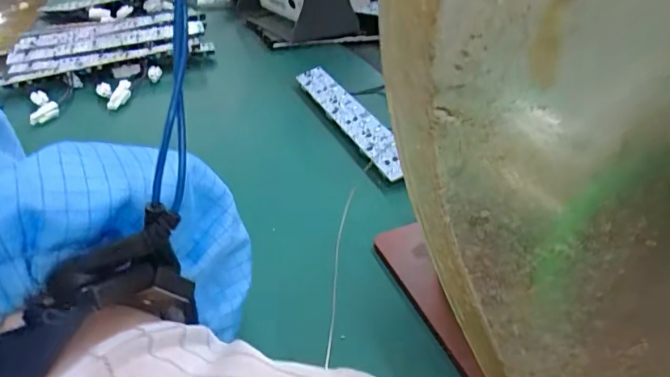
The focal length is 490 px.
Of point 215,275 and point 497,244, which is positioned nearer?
point 497,244

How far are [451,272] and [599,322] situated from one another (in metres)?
0.039

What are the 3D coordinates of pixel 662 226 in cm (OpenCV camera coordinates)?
(8.2, 1.0, 12.4)

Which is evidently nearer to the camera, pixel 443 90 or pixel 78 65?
pixel 443 90

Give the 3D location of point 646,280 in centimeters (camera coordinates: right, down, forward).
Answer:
(7.9, 2.3, 12.6)

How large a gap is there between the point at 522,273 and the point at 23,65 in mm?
525

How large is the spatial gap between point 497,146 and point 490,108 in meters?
0.011

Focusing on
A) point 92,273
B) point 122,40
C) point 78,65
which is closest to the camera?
point 92,273

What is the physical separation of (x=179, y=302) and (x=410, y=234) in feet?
0.462

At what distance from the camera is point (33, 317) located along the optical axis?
120mm

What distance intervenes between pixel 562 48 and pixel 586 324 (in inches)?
2.98

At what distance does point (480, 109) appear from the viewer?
0.105 m

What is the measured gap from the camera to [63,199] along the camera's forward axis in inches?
4.93

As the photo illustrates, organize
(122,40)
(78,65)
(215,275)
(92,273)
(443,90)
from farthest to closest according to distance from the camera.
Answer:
(122,40), (78,65), (215,275), (92,273), (443,90)

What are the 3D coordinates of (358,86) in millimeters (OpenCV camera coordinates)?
(21, -89, 433)

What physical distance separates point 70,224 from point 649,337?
151mm

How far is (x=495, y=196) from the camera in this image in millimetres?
121

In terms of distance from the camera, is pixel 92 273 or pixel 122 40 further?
pixel 122 40

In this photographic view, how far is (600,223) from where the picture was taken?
12.3 cm

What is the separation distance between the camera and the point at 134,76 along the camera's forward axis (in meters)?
0.476

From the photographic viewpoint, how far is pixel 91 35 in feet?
1.813

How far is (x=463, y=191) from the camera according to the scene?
12.0 cm

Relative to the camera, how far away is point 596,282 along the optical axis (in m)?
0.128
